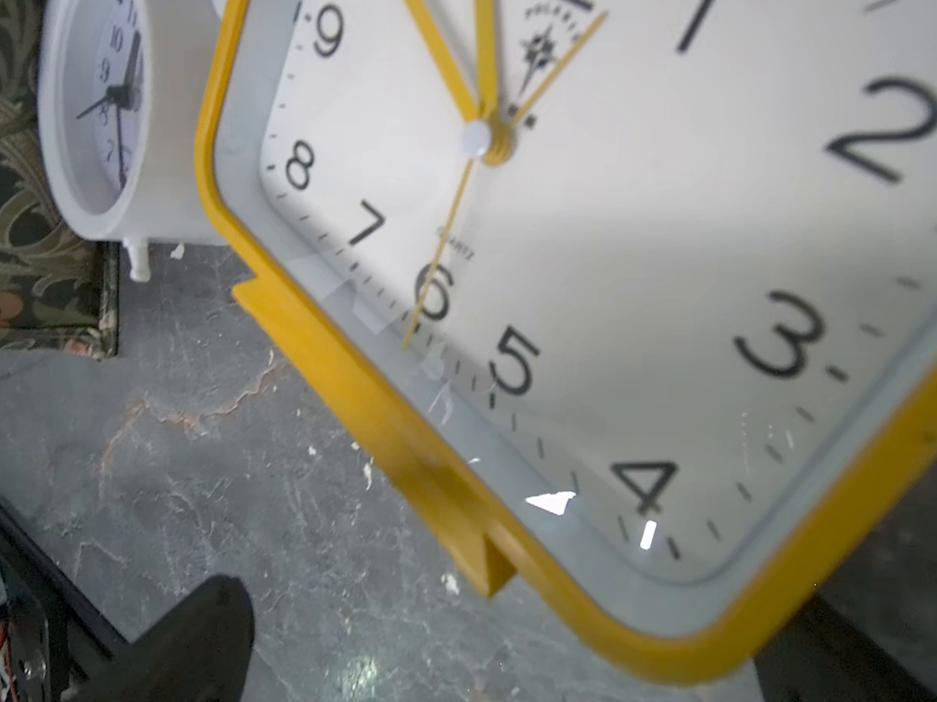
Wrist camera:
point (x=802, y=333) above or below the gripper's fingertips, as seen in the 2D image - above
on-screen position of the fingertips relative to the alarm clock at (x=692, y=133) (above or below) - below
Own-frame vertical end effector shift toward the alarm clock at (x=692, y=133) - up
